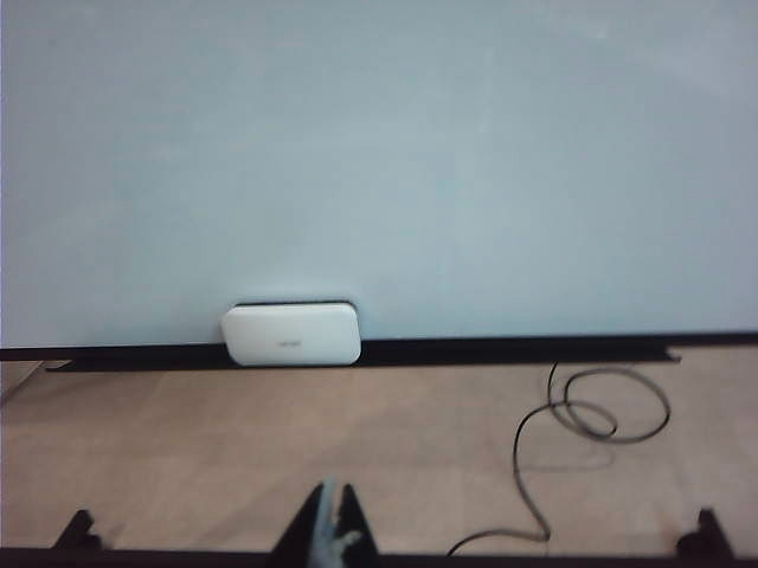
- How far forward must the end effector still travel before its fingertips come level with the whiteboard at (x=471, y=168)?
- 36.1 centimeters
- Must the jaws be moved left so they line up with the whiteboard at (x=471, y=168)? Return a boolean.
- False
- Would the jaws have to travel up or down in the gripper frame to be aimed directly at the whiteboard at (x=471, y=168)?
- Down
